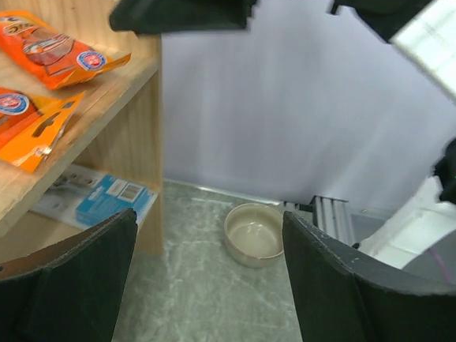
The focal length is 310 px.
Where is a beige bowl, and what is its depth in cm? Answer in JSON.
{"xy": [252, 225], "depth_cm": 72.3}
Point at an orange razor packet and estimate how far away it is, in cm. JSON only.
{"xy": [16, 126], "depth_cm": 20.8}
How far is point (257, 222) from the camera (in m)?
0.724
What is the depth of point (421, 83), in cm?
59.9
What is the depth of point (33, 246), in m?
0.397
